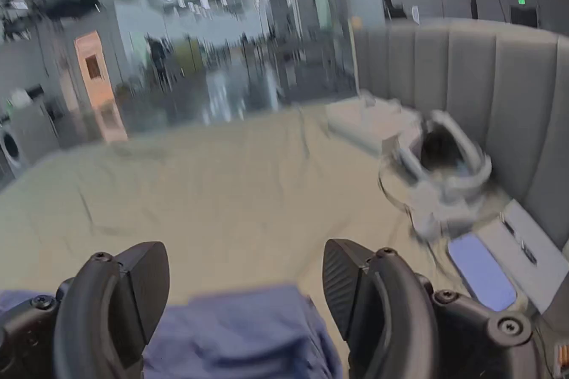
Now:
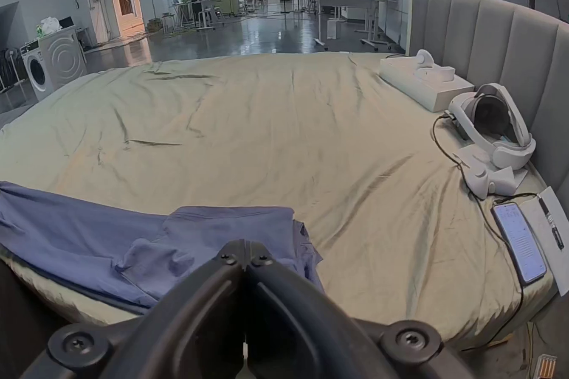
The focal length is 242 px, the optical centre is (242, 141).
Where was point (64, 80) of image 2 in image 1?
[36, 154]
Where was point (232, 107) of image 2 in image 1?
[185, 185]
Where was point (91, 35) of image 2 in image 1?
[61, 103]
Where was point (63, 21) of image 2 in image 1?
[33, 92]
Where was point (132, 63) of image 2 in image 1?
[104, 129]
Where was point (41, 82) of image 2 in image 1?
[15, 156]
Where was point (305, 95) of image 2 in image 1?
[254, 162]
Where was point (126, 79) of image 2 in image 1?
[91, 159]
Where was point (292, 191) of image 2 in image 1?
[237, 268]
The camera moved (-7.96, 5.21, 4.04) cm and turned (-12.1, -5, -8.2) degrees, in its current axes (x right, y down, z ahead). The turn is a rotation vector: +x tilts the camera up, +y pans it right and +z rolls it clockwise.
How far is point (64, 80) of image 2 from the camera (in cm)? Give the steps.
In image 1: (36, 154)
Lens distortion: too large to triangulate
Estimated depth ≈ 224.7 cm
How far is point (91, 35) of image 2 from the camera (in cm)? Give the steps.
In image 1: (61, 103)
Lens distortion: too large to triangulate
Estimated depth ≈ 601.1 cm
